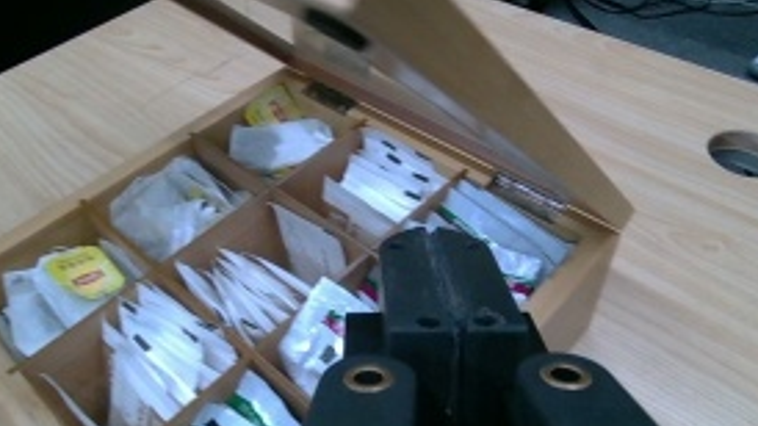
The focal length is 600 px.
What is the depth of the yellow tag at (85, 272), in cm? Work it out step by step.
Actual span ≈ 2.4 cm
Opposite edges: (69, 289), (104, 253)
Apparent span = sqrt((104 - 69)^2 + (289 - 253)^2) = 50 px
Distance = focal length * actual span / apparent span = 600 * 2.4 / 50 = 28.8 cm
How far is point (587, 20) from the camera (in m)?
1.81
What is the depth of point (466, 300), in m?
0.09
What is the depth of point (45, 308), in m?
0.28
